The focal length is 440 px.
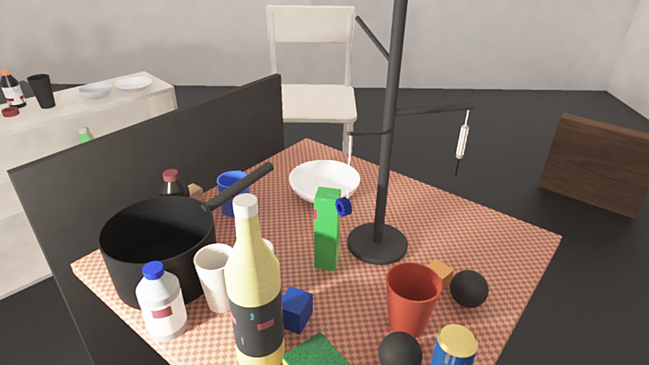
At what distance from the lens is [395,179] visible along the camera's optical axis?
1.155 meters

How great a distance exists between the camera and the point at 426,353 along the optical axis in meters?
0.711

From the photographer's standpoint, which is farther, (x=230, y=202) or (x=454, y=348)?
(x=230, y=202)

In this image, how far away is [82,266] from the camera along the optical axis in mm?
873

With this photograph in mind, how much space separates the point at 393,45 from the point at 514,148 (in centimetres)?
227.1

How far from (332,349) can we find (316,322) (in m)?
0.097

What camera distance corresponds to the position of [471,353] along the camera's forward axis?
1.839ft

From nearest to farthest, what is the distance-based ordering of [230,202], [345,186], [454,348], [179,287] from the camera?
[454,348] < [179,287] < [230,202] < [345,186]

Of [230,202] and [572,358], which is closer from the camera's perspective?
[230,202]

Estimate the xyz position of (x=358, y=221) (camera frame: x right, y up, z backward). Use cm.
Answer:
(7.7, -9.0, -100.2)

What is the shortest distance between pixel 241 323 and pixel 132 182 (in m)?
0.583

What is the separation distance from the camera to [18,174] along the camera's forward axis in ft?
2.771

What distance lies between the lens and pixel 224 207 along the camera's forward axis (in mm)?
1003

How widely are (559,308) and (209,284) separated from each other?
1431mm

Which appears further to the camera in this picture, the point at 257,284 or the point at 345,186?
the point at 345,186

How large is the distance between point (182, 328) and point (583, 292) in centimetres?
158.5

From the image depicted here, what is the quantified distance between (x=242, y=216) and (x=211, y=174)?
73.4 centimetres

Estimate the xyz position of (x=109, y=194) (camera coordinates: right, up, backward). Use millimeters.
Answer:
(-496, -28, -1011)

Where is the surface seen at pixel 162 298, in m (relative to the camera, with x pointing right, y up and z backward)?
(-0.250, -0.179, -0.679)

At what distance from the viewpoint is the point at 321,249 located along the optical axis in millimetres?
844

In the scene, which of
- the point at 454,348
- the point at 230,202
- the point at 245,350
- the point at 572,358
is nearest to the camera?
the point at 454,348

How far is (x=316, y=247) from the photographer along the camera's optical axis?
2.766ft

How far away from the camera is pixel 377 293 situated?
819mm
